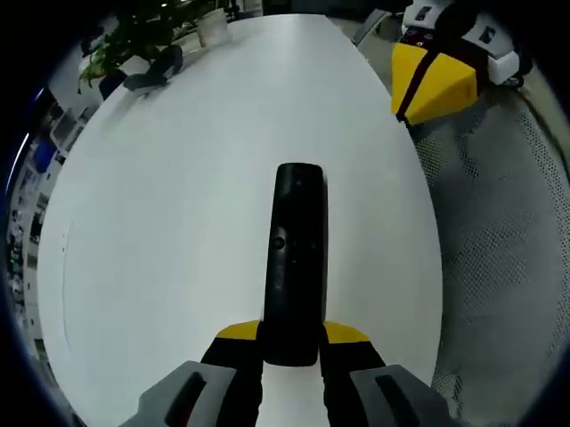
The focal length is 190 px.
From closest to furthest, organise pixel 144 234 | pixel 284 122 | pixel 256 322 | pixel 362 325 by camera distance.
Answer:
1. pixel 256 322
2. pixel 362 325
3. pixel 144 234
4. pixel 284 122

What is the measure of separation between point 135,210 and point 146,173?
0.05 m

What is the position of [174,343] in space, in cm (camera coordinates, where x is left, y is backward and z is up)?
(10.7, -11.9, -10.4)

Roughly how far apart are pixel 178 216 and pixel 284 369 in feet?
0.53

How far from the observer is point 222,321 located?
127 mm

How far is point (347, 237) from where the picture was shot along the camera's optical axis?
0.14m

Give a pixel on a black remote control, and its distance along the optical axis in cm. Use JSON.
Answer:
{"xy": [294, 258], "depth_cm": 11.7}

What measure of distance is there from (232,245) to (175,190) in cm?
9.2

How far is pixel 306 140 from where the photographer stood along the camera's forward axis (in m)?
0.17

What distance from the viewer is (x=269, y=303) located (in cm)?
11.1

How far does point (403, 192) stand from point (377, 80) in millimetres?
228

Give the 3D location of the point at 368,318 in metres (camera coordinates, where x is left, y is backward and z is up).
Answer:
(-0.057, -0.124, -0.069)

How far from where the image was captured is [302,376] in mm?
111

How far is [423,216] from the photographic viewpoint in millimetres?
148

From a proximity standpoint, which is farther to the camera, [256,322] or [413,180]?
[413,180]

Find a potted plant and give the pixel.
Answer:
(142,36)

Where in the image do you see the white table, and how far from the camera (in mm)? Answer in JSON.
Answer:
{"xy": [178, 222], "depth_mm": 153}

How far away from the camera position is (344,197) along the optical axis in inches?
6.09

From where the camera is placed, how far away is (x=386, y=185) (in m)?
0.16

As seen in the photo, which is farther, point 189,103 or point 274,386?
point 189,103
